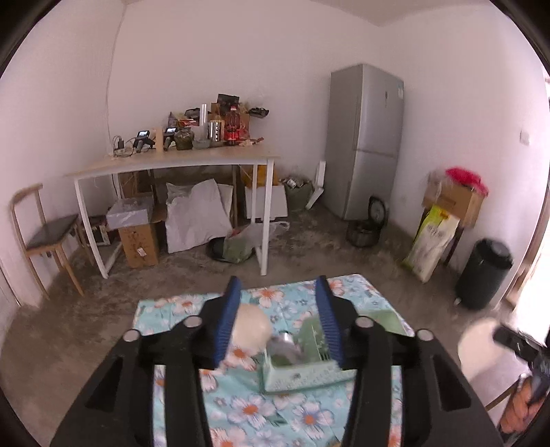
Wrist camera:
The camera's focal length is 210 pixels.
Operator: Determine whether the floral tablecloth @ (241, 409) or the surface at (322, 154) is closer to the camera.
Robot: floral tablecloth @ (241, 409)
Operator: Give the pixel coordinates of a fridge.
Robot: (364, 141)
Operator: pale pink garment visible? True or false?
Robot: false
